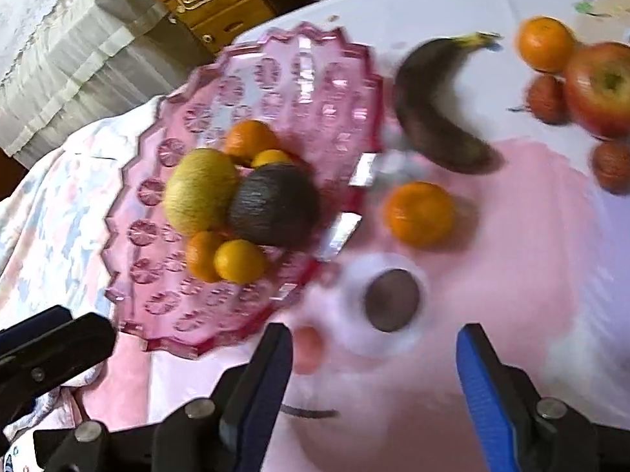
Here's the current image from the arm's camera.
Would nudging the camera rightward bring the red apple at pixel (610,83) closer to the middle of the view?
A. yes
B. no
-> A. yes
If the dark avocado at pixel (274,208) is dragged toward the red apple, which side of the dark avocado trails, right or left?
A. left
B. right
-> A. left
